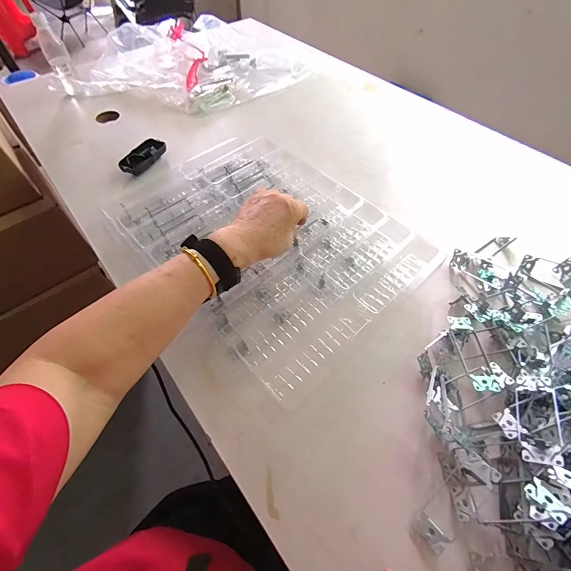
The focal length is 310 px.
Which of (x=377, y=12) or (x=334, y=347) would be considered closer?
(x=334, y=347)

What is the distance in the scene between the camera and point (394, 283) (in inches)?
18.52

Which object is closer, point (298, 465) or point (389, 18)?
point (298, 465)

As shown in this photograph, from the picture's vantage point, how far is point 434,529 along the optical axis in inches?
12.97

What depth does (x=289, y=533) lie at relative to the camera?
338 mm

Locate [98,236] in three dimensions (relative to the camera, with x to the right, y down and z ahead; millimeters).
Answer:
(-340, -89, 568)

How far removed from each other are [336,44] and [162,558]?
217.1 cm

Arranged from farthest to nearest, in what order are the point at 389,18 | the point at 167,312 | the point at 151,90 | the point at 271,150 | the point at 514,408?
the point at 389,18 > the point at 151,90 > the point at 271,150 > the point at 514,408 > the point at 167,312

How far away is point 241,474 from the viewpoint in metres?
0.37

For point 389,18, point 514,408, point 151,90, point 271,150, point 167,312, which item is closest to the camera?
point 167,312

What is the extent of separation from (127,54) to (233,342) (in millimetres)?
1005

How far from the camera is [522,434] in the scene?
34.3 cm

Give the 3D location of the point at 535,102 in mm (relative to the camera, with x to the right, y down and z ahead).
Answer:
(995, -727, 1246)

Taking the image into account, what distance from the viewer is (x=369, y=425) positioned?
0.40 meters

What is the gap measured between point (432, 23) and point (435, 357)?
5.120ft

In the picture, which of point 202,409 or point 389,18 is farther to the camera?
point 389,18

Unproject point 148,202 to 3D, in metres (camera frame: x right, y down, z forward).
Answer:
(-0.257, -0.156, 0.587)

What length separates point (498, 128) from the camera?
4.467 feet

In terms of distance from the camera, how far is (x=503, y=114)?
1.33 metres

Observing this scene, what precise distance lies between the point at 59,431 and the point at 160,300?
13.4 centimetres

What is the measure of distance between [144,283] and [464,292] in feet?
1.47

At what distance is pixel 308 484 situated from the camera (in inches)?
14.21

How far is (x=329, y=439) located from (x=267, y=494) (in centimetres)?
9.3
